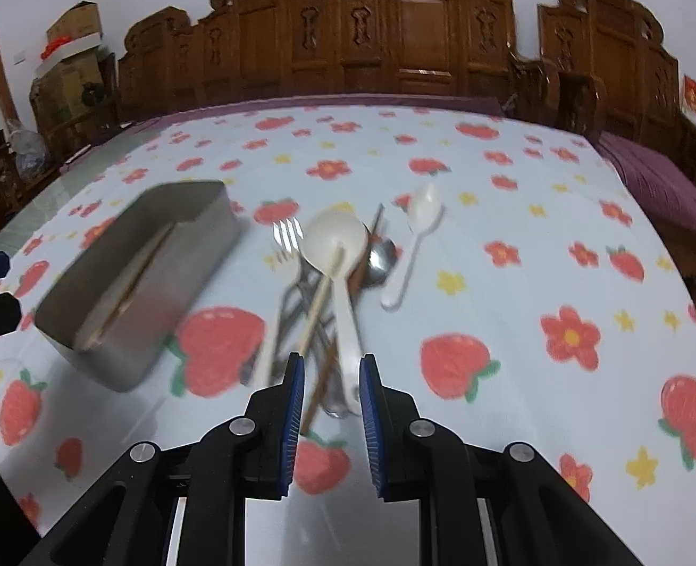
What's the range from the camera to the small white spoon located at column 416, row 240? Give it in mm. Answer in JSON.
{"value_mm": 287}
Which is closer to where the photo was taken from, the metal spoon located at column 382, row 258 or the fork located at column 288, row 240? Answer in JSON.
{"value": "metal spoon"}
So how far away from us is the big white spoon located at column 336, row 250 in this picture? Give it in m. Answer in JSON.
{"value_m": 0.263}
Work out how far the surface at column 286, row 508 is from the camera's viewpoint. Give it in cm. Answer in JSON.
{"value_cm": 14.3}
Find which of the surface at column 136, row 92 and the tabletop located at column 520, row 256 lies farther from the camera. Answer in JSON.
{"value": "surface at column 136, row 92"}
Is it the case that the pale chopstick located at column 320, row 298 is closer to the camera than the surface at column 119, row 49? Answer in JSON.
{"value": true}
